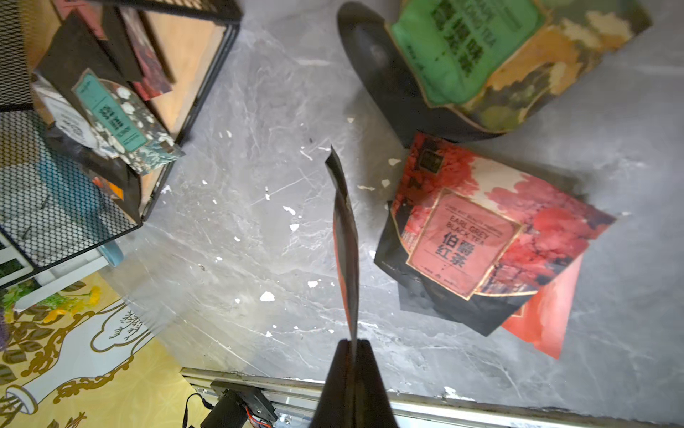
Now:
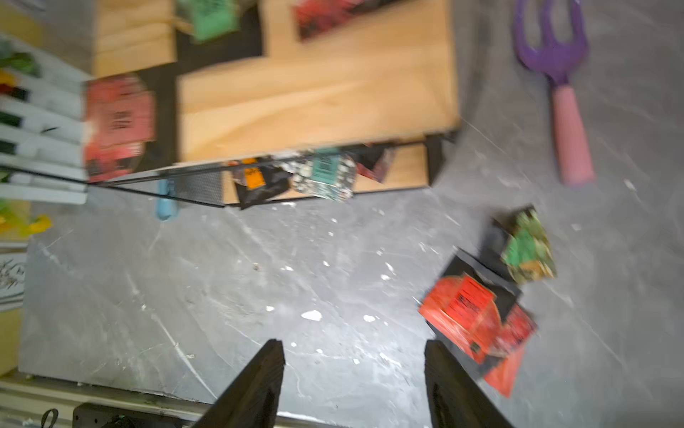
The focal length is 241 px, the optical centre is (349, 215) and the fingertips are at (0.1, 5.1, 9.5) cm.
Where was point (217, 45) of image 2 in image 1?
out of view
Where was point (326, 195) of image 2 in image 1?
[160, 159]
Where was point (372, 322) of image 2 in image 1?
[318, 286]
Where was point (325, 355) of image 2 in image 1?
[303, 331]
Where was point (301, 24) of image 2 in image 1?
out of view
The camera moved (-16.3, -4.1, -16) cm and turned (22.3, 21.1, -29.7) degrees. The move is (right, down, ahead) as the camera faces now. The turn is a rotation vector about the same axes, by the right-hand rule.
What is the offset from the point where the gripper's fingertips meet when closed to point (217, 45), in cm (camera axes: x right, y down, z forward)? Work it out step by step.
Same point in image 1: out of view, so can't triangulate
Depth by eye ≈ 17.6 cm
Right of the camera ≈ -9.7 cm
Down from the camera ≈ -11.6 cm
Offset = (right, down, depth) - fingertips = (-9.7, -11.6, 17.6) - (0.1, 5.1, 9.5) = (-9.8, -16.7, 8.1) cm
Between the fingers? no
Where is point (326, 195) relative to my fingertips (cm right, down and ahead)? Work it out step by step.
Same point in image 1: (160, 159)
Lens distortion: small
Without the rotation = (160, 159) rotated by (-22.3, -21.1, 29.7) degrees = (49, 108)
Disparity in x = 49 - 326 = -277 px
Pixels from centre = 49 - 349 = -300 px
Depth = (focal length × move right - pixels from centre × move ahead) / disparity = (241 × (-16.3) - (-300) × (-16)) / (-277) = (-3928.3 - 4800) / (-277) = -8728.3 / (-277) = 31.5 cm
Right of the camera ≈ -3.0 cm
Down from the camera ≈ -2.4 cm
Offset = (right, down, depth) - fingertips = (-3.0, -2.4, 31.5) - (0.1, 5.1, 9.5) = (-3.1, -7.5, 22.0) cm
Between the fingers? no
